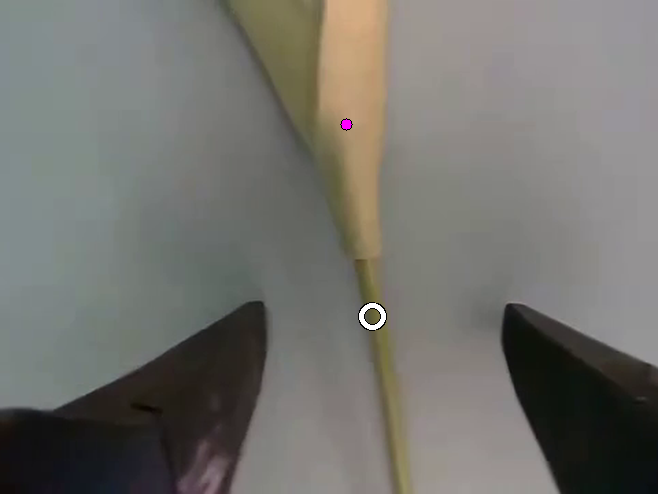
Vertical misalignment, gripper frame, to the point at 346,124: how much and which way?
Estimate: 4.8cm up.
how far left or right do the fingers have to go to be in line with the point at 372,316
From here, 0.4cm left.
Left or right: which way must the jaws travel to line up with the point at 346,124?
Left for the point at 346,124.
